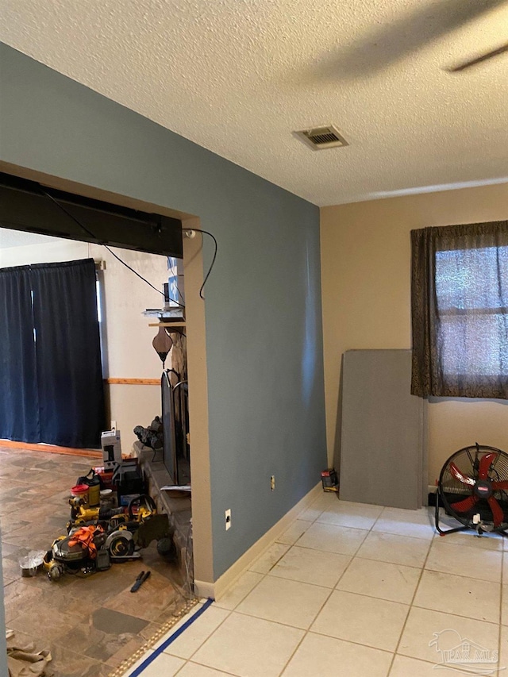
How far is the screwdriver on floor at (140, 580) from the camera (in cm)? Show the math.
Endpoints: (148, 570), (130, 592)
Physical size ≈ 16.8 cm
Size in pixels = √((148 - 130)² + (592 - 570)²) = 28 px
Focal length ≈ 500 px
Distance = focal length × physical size / size in pixels = 500 × 16.8 / 28 = 300.0 cm
